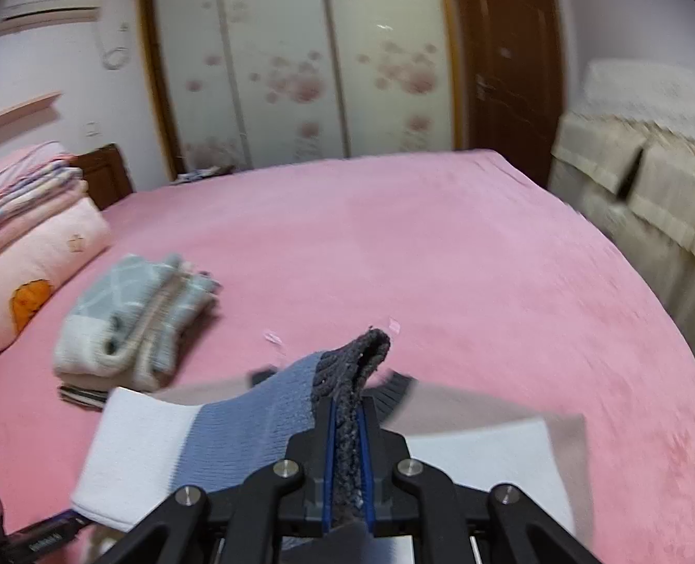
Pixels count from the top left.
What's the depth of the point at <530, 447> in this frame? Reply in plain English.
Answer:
The camera is separated from the point at <530, 447> by 214 millimeters.
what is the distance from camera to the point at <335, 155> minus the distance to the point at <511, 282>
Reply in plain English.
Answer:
The point at <335, 155> is more remote from the camera than the point at <511, 282> by 1590 millimeters.
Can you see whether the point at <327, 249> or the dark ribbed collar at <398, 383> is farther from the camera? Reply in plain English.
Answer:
Between the dark ribbed collar at <398, 383> and the point at <327, 249>, the one that lies farther from the camera is the point at <327, 249>.
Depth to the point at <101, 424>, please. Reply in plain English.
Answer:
Looking through the camera, the point at <101, 424> is about 277 millimeters away.
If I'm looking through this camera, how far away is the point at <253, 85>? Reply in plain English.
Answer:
The range from the camera to the point at <253, 85> is 1791 millimeters.
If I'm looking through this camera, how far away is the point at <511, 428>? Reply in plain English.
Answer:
The camera is separated from the point at <511, 428> by 234 millimeters.
